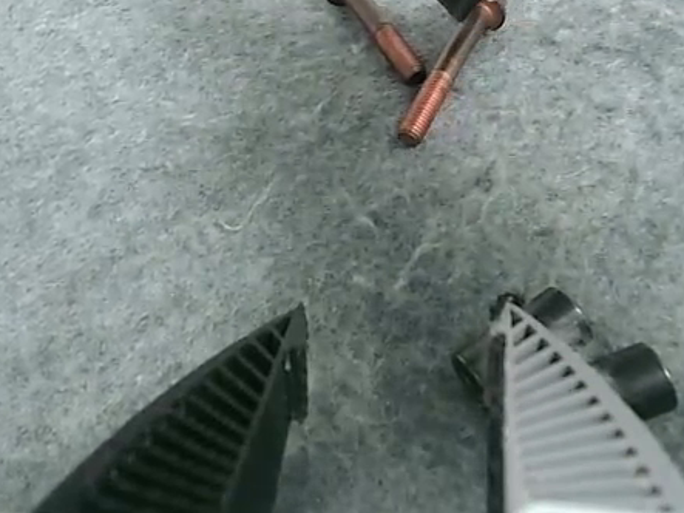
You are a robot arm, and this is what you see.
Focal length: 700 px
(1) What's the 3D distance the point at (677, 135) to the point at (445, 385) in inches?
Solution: 4.5
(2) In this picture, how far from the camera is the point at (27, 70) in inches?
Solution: 12.7
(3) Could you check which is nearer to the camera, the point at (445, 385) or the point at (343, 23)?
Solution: point at (445, 385)
